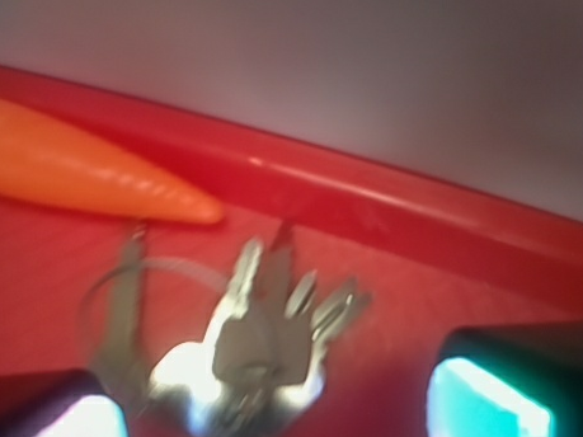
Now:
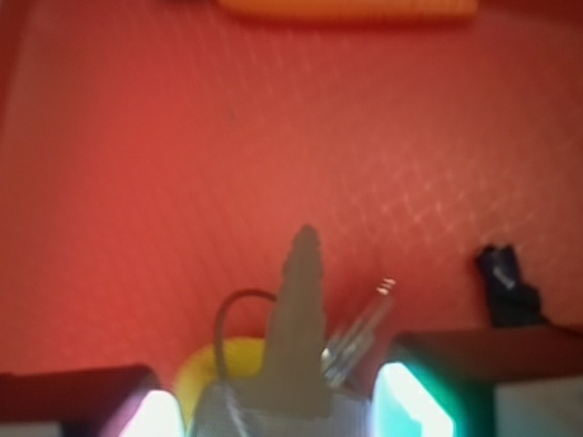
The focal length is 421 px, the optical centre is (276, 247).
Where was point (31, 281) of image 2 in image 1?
out of view
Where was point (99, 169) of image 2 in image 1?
out of view
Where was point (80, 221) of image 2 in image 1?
out of view
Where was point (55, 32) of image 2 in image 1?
out of view
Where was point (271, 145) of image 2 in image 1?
out of view
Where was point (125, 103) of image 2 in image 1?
out of view
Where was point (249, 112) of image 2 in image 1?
out of view
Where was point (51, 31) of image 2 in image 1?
out of view
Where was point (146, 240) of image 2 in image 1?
out of view
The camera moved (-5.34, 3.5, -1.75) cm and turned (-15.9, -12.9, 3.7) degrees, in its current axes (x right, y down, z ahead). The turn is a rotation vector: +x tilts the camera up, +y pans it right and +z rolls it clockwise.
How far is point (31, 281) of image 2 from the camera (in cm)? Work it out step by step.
Match in image 1: out of view, so can't triangulate
Depth by eye ≈ 19.8 cm
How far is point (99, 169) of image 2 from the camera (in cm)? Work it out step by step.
Match in image 1: out of view, so can't triangulate
Depth by eye ≈ 18.4 cm
